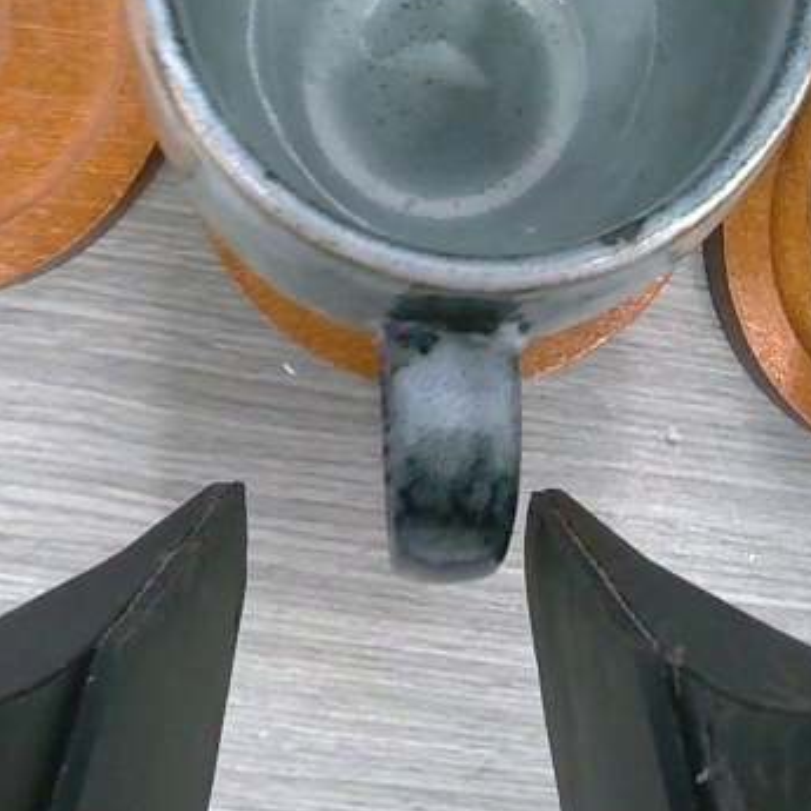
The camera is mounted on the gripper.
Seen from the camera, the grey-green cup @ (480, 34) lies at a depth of 7.1 inches.
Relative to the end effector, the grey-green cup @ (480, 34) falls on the right.
